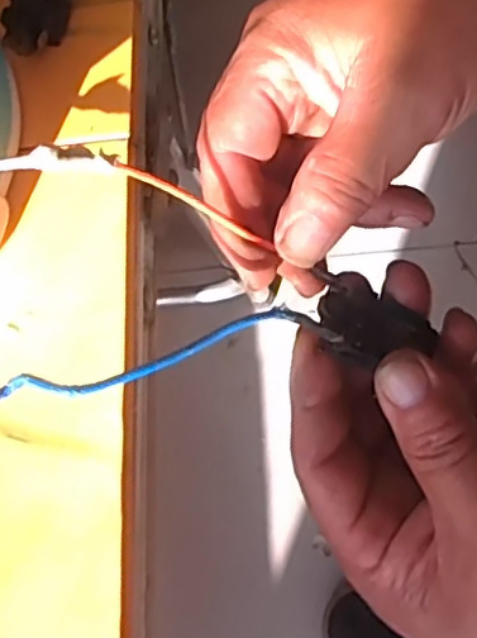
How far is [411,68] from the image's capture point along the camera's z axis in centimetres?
18.8

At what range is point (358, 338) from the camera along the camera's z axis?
0.741ft

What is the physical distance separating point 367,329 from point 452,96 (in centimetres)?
7.8

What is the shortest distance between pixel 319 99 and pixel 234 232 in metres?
0.050

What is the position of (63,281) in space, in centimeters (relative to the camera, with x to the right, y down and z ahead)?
(-6.0, -1.5, 25.7)

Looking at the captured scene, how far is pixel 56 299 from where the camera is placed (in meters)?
0.257

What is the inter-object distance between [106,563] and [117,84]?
161 millimetres

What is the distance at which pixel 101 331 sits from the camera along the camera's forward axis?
250 mm

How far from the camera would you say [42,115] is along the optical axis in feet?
0.876

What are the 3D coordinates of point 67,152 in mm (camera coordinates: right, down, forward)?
(-45, -45, 187)

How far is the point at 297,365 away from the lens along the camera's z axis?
9.41 inches

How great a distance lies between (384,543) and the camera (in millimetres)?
237

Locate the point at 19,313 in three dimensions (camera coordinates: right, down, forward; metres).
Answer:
(-0.074, -0.005, 0.259)

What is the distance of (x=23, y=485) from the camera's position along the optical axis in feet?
0.827

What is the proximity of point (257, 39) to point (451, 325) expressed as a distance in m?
0.111

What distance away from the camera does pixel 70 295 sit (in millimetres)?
256

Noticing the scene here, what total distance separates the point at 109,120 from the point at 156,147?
30 millimetres

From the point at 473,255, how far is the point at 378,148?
594 millimetres
